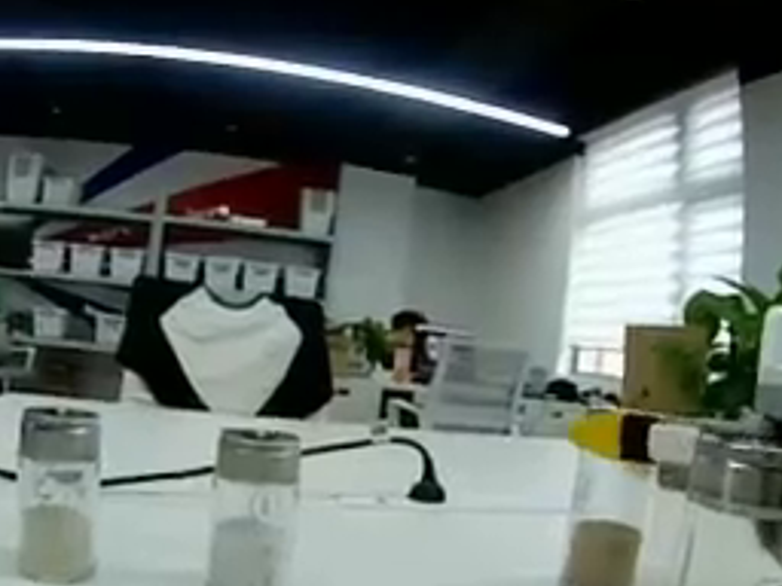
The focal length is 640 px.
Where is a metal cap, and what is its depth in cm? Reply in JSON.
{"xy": [252, 456], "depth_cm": 31.6}
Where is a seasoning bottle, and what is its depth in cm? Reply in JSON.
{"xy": [56, 434], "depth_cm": 30.1}
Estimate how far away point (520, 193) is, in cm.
482.6
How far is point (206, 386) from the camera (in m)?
1.280
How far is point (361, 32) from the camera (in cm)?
323.4
